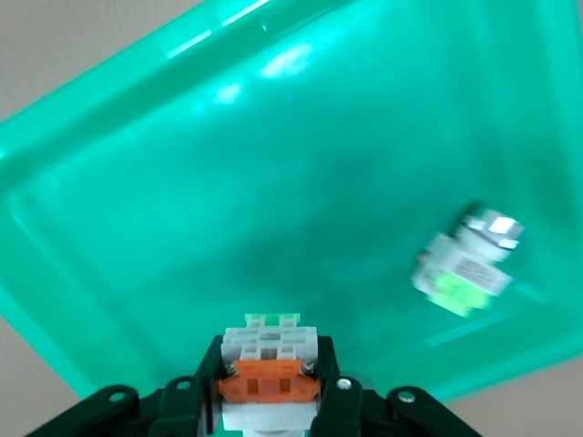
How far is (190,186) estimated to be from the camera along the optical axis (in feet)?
0.672

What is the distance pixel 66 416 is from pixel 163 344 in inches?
5.99

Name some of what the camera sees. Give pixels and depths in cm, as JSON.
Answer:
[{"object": "orange block", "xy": [269, 365], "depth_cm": 11.8}]

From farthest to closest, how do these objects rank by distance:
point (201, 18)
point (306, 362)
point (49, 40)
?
point (49, 40) → point (201, 18) → point (306, 362)

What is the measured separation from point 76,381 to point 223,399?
0.152m

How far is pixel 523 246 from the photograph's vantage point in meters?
0.219

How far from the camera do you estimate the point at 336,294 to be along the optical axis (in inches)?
9.11

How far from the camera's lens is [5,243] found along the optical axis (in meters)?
0.203

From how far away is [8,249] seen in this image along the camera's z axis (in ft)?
0.667

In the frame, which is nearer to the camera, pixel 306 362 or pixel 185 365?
pixel 306 362

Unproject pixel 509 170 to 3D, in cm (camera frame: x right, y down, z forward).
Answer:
(12.5, -3.0, 20.3)

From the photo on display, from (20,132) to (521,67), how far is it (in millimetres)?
247

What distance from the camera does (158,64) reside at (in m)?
0.159

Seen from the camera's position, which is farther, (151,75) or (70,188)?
(70,188)

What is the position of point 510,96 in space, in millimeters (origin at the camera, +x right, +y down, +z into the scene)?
(115, -67, 186)

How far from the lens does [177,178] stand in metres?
0.203

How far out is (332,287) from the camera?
22.9 cm

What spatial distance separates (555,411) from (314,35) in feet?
1.045
